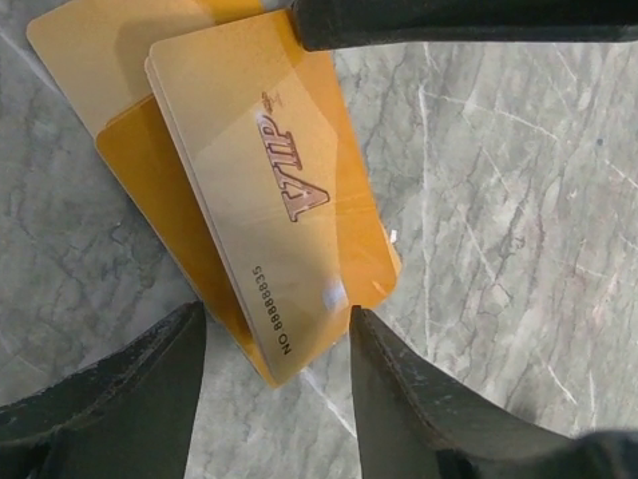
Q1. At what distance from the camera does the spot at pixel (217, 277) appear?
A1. 15.2 centimeters

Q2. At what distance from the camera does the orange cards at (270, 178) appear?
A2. 14.6 centimeters

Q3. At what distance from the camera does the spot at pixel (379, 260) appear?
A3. 17.2 centimeters

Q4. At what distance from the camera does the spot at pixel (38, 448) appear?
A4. 5.8 centimeters

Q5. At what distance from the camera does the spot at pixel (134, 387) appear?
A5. 9.0 centimeters

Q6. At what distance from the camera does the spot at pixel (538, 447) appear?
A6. 6.5 centimeters

